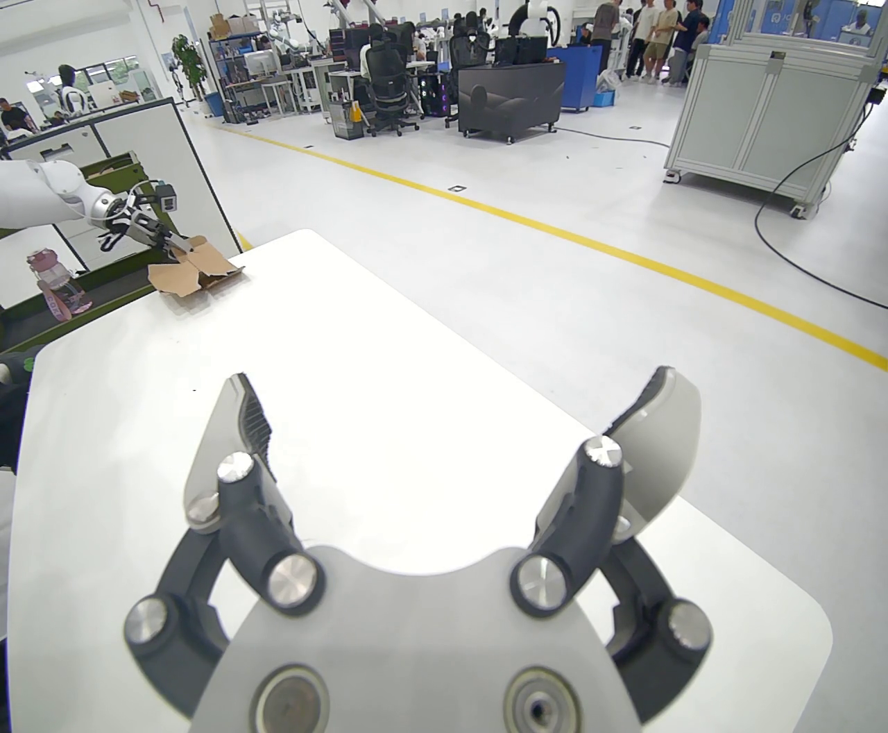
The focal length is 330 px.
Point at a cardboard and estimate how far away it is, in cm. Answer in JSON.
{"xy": [202, 268], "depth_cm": 61.1}
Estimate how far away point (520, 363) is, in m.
1.263
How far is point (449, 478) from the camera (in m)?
0.339
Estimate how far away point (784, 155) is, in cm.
188.2
